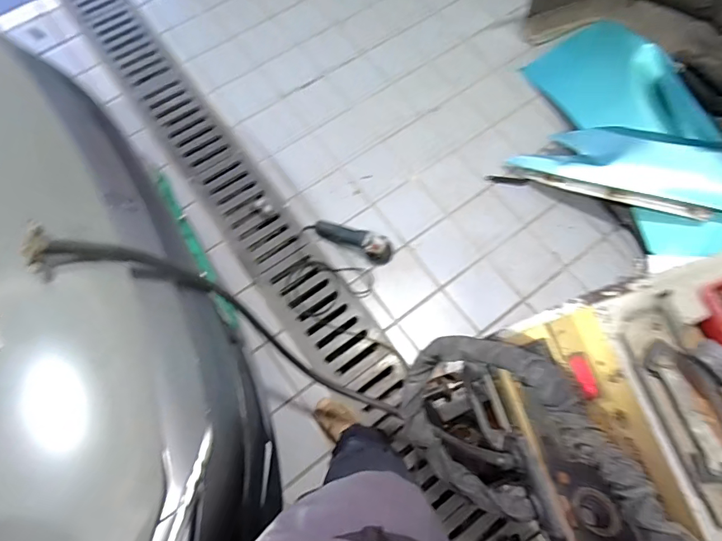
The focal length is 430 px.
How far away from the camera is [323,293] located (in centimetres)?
154.1

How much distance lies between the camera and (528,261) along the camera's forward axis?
62.34 inches

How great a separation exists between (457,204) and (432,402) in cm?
77.0

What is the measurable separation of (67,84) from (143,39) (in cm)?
127.8

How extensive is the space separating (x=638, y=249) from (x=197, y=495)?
1568mm

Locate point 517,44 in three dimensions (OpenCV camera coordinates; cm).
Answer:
(67.8, -98.3, 187.1)

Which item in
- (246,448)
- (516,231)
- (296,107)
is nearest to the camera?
(246,448)

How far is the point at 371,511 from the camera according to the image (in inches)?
22.56

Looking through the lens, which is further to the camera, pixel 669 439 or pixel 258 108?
pixel 258 108

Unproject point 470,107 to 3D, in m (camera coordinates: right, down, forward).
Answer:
(0.459, -0.682, 1.802)

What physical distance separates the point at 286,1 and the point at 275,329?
164.1 cm

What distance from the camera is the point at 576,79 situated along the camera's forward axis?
168.8 cm

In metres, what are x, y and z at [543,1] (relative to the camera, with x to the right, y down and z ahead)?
(0.742, -1.097, 1.753)

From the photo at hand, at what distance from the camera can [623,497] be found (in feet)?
1.820

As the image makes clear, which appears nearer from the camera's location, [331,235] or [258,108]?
[331,235]

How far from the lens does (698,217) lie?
1421mm

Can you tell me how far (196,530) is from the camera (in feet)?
2.046

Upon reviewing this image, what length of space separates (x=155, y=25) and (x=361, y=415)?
1.944 meters

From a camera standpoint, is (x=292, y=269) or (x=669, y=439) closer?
(x=669, y=439)

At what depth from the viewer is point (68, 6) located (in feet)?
6.293

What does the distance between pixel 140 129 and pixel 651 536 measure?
6.788 feet

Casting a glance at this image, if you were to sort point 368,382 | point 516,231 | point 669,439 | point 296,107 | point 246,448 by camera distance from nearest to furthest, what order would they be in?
point 669,439 → point 246,448 → point 368,382 → point 516,231 → point 296,107

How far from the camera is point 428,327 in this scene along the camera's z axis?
1.504m
